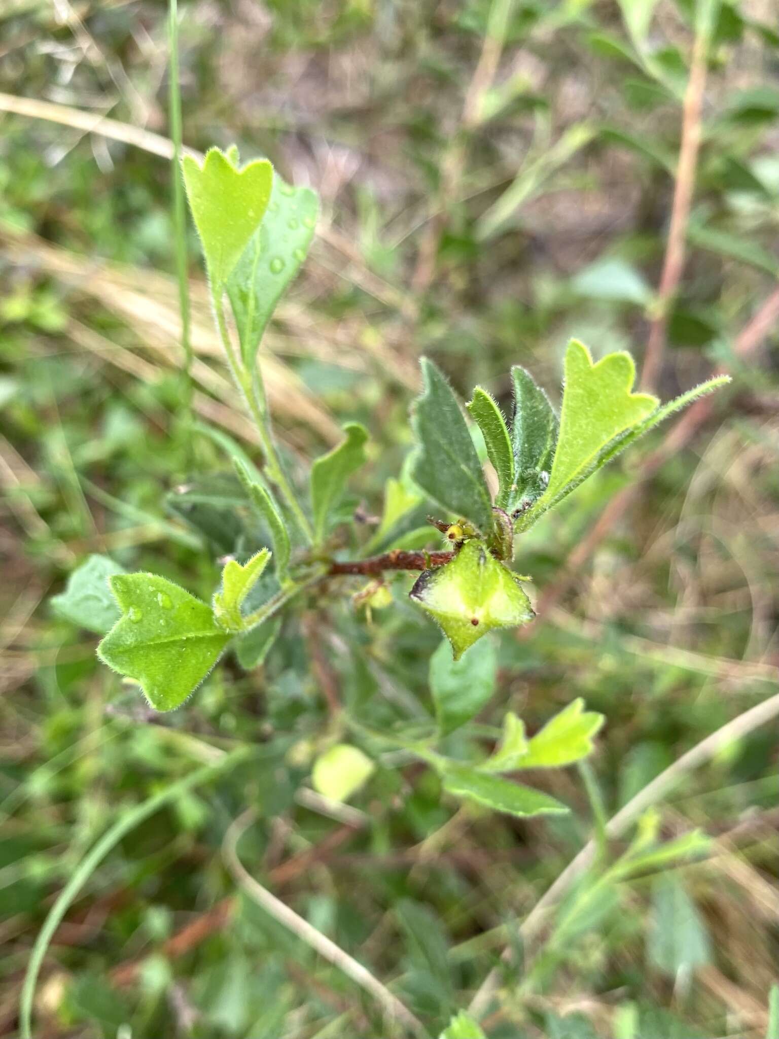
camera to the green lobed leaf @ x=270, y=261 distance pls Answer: Estimated at 0.119 metres.
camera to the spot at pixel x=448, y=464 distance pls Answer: Estimated at 0.096 metres.
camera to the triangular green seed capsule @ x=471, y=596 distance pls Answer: Estimated at 0.098 metres.
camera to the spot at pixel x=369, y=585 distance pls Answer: Estimated at 0.123 metres.
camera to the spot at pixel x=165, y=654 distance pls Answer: Estimated at 0.107 metres.
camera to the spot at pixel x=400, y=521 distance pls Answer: Estimated at 0.135 metres.
